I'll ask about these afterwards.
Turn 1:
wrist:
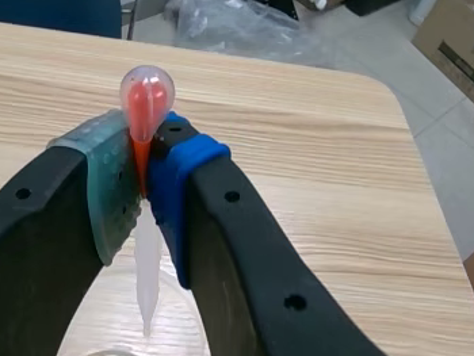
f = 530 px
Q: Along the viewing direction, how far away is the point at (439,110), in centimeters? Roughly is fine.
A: About 172 cm
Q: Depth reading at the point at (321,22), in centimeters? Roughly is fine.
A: About 187 cm
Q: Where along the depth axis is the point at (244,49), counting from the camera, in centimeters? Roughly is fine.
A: About 157 cm
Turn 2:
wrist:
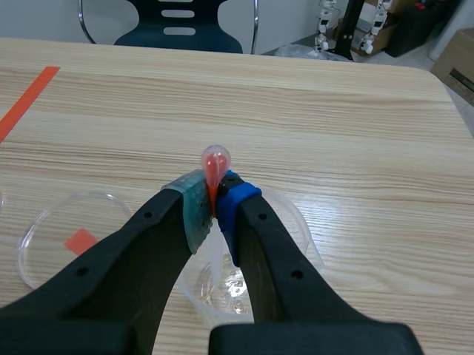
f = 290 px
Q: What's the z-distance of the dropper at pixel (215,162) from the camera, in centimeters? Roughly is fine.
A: About 11 cm
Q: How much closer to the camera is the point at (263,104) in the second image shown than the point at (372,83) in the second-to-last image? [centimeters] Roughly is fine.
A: 20 cm
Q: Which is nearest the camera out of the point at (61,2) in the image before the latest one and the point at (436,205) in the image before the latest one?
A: The point at (436,205) in the image before the latest one
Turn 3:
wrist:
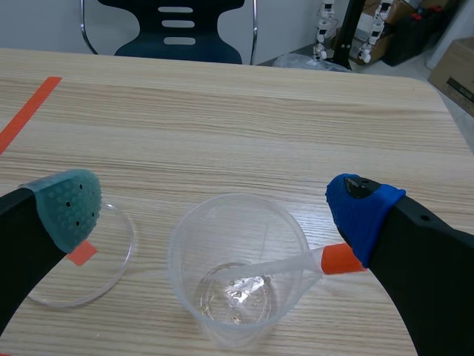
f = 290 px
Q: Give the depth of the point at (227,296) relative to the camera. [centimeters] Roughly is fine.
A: About 23 cm
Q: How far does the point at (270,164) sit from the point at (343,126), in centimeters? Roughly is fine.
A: About 11 cm
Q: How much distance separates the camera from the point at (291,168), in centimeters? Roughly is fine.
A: About 31 cm
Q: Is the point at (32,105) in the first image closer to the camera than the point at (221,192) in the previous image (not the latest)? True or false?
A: False
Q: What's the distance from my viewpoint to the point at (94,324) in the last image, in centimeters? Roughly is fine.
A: About 21 cm
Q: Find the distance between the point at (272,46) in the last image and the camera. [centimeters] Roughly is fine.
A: About 153 cm
